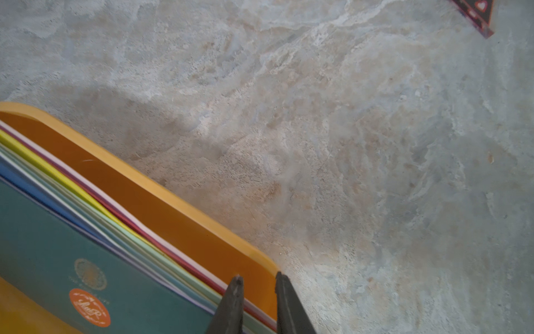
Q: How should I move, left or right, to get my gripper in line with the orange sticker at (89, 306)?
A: Left
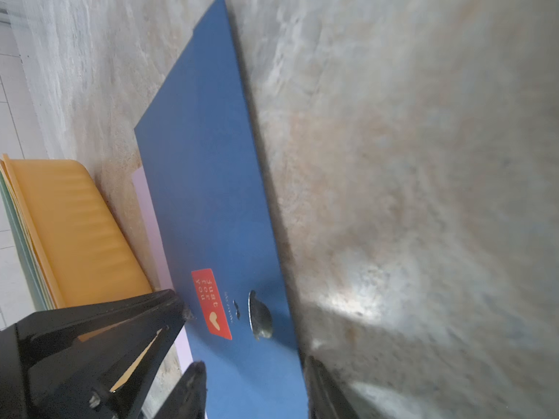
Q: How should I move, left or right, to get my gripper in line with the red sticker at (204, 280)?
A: Left
